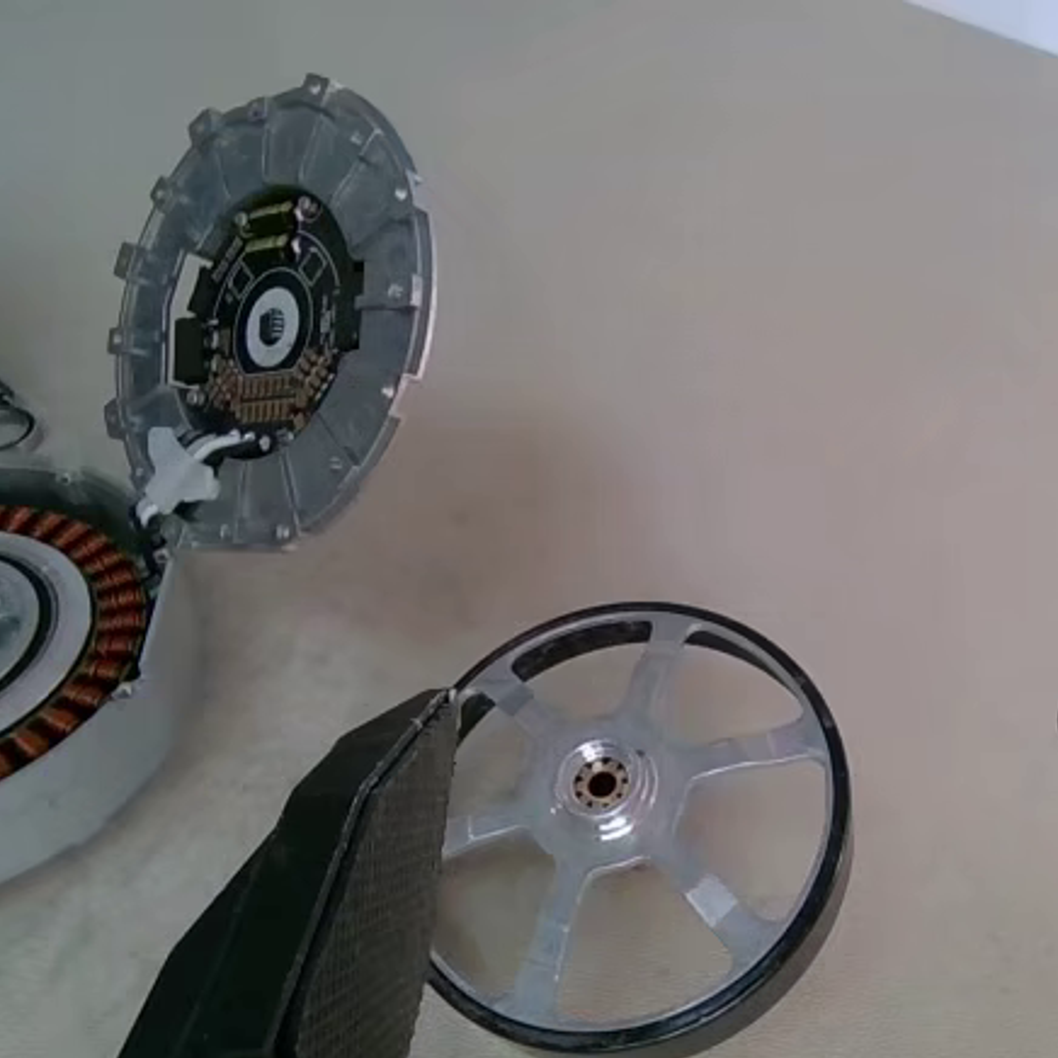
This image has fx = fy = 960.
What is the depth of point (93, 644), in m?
0.180
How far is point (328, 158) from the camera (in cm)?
17.8
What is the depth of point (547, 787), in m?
0.164
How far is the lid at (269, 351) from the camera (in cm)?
18.7
